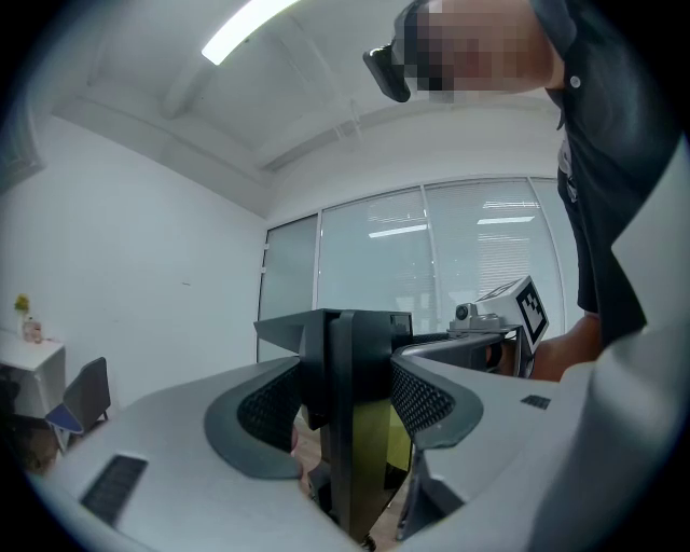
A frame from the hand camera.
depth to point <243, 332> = 174.9 centimetres
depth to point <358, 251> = 147.2 centimetres
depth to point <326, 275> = 158.3 centimetres
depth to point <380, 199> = 146.6 centimetres
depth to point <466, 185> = 110.0 centimetres
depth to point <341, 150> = 183.4 centimetres
